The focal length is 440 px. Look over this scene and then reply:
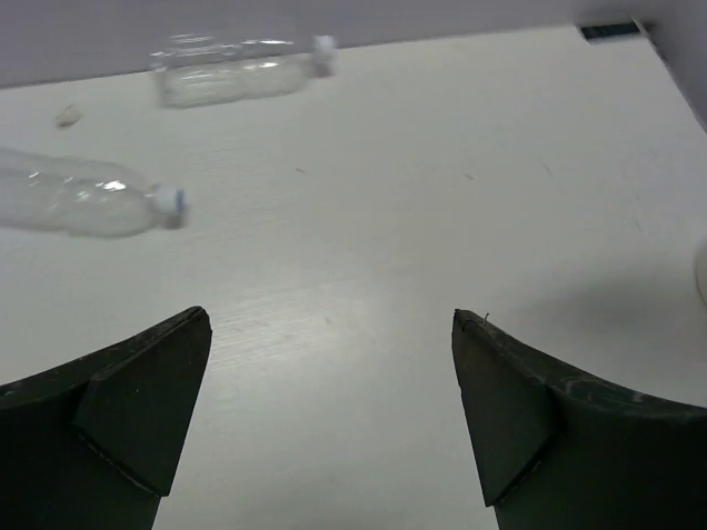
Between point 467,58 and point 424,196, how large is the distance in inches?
9.17

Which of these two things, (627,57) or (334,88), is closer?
(334,88)

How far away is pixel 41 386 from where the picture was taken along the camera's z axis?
0.08m

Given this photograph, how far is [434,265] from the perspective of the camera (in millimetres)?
492

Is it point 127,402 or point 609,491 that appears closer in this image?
point 609,491

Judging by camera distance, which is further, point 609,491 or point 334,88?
point 334,88

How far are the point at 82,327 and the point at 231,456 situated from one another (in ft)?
0.62

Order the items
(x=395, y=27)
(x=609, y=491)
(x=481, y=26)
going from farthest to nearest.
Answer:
(x=481, y=26)
(x=395, y=27)
(x=609, y=491)

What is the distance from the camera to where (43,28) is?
0.43 m

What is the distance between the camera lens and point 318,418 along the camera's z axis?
0.42 meters

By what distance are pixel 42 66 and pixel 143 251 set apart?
239mm

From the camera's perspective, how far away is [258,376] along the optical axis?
421 mm

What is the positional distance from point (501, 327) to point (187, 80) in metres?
0.46

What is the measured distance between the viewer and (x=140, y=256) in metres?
0.44

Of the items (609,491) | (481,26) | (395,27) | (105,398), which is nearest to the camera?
(609,491)

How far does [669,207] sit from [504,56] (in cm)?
30.3

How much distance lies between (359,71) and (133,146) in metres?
0.29

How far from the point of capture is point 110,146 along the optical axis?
1.552 feet

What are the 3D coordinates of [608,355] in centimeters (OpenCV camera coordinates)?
(28.8, 10.2, 49.2)

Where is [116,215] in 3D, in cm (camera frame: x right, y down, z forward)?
(-24.8, -5.2, 44.9)

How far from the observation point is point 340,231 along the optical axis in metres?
0.49

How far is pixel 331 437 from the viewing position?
1.360ft

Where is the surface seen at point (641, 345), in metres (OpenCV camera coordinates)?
(0.333, 0.093, 0.504)
